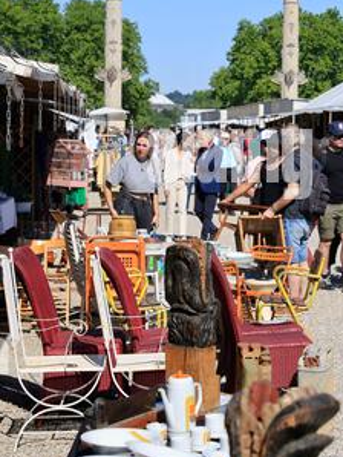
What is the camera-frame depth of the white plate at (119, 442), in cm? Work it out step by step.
Edges: (80, 439), (150, 439)
True span parallel to the image plane ≈ 26.8 cm
Span in the image = 150 − 80 = 70 px
Focal length ≈ 1100 px
Depth = focal length × true span ÷ span in the image = 1100 × 26.8 ÷ 70 = 421.1 cm
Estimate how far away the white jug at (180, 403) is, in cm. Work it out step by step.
Edges: (179, 373), (179, 433)
True span parallel to the image plane ≈ 23.4 cm
Span in the image = 433 − 373 = 60 px
Depth = focal length × true span ÷ span in the image = 1100 × 23.4 ÷ 60 = 429.0 cm
